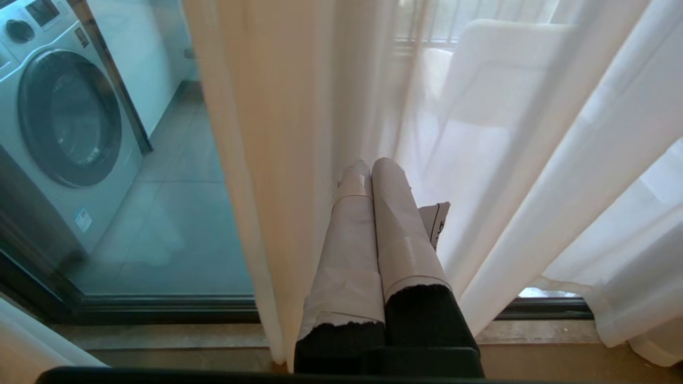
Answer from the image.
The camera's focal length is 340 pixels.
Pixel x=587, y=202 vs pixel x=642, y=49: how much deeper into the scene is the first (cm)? 14cm
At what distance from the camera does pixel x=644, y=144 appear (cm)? 47cm
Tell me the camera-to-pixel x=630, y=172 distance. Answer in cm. 51cm
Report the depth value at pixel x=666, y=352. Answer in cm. 102cm
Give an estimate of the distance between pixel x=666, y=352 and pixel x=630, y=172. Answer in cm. 90cm
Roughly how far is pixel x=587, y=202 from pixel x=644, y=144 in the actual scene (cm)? 12cm
